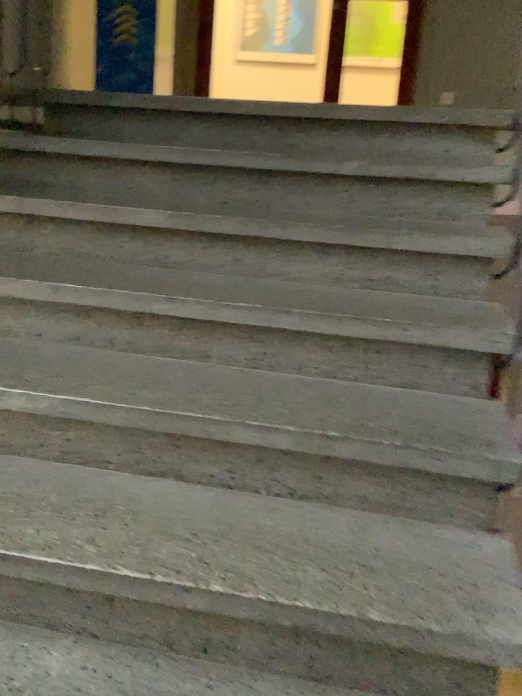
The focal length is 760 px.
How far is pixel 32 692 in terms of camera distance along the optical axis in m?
1.15

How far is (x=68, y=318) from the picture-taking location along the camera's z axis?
1.84 metres

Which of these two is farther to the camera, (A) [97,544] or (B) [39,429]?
(B) [39,429]

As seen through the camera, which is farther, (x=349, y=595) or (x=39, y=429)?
(x=39, y=429)

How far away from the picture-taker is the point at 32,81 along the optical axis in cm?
367

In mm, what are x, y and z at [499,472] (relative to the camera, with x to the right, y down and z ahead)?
(418, 219, 1362)

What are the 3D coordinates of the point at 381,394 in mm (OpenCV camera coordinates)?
(242, 92, 1547)

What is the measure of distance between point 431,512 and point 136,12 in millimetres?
3620

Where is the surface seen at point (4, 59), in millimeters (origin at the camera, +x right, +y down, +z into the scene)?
(-1131, -1269, 3269)

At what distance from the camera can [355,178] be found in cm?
218

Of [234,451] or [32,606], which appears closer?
[32,606]

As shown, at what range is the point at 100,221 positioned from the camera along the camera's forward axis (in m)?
2.10

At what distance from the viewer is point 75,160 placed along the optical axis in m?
2.37

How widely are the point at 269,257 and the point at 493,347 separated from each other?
61 cm

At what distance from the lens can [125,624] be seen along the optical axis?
1280mm

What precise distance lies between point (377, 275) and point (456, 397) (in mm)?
447

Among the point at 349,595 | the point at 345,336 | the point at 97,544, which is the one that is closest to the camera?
the point at 349,595

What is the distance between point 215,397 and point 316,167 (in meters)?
0.94

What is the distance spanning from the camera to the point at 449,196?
2.12 m

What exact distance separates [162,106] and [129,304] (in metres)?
1.15

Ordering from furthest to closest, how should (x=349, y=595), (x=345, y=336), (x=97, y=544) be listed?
(x=345, y=336), (x=97, y=544), (x=349, y=595)

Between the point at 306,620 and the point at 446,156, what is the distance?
1.48 metres

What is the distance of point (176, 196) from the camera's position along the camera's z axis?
2179 millimetres
